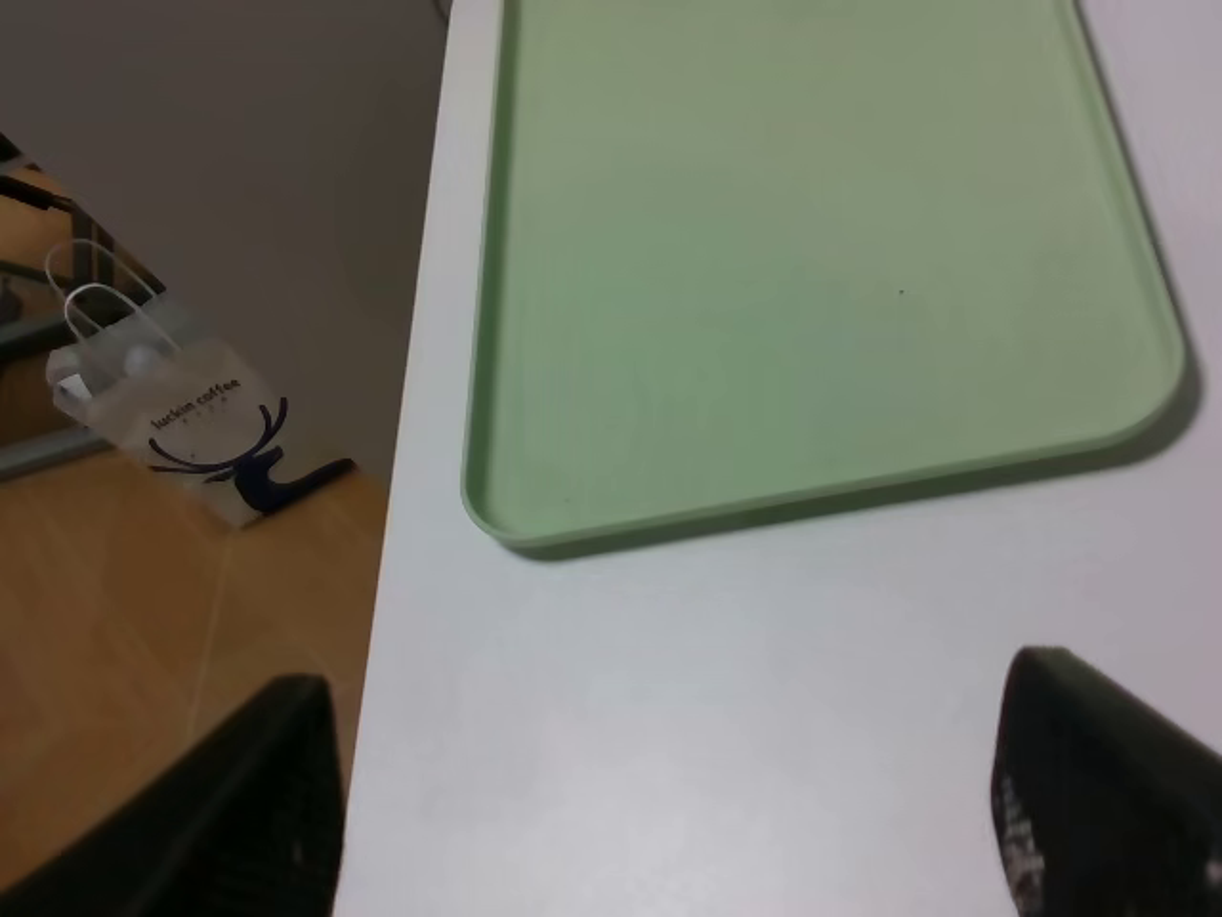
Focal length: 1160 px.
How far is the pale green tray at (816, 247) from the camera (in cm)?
46.6
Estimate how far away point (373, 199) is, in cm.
93.9
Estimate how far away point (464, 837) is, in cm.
39.4
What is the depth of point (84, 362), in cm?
140.1
